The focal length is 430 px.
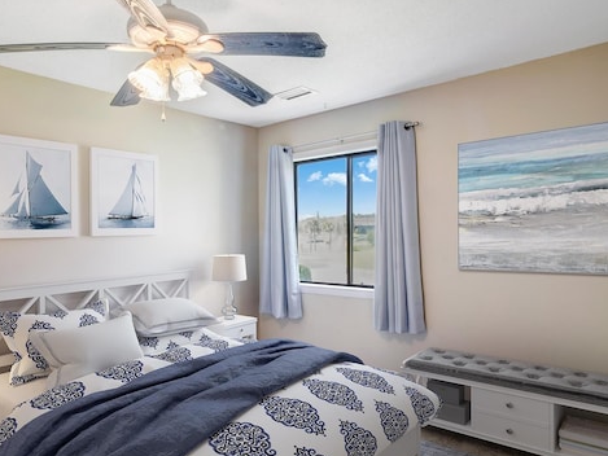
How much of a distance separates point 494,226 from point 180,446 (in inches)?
106

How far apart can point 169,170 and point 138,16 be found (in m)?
2.49

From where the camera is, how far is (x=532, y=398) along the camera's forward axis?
8.98ft

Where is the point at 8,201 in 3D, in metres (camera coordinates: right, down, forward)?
(-2.10, -0.19, 2.90)

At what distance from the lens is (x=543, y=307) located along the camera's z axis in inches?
122

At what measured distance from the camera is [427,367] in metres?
3.12

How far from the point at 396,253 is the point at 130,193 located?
236 cm

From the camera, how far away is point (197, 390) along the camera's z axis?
81.8 inches

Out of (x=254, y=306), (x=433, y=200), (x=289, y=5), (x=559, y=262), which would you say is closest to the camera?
(x=289, y=5)

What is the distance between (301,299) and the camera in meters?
4.49

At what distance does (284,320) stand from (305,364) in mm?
2146

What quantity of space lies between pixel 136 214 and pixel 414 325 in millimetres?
2570

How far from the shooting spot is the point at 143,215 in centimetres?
373

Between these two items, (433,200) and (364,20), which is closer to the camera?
(364,20)

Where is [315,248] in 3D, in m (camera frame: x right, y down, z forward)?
(0.12, 0.22, 4.59)

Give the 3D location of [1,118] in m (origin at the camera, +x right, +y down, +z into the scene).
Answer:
(-2.14, -0.77, 2.90)

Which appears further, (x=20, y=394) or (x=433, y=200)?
(x=433, y=200)

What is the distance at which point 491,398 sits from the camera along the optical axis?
2890mm

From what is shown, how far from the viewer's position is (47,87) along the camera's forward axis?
10.3 ft

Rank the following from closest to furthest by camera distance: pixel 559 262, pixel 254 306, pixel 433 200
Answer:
pixel 559 262 → pixel 433 200 → pixel 254 306

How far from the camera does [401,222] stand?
3694 mm

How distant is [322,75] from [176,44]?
5.39 feet

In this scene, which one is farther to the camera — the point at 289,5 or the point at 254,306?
the point at 254,306
